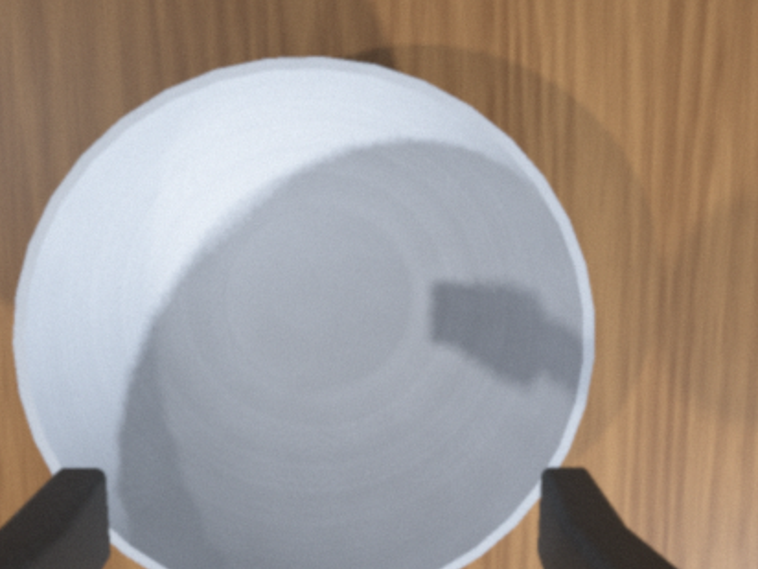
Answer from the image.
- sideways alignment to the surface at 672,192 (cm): right by 11
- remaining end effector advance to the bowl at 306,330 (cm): 14
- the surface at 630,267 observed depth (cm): 30
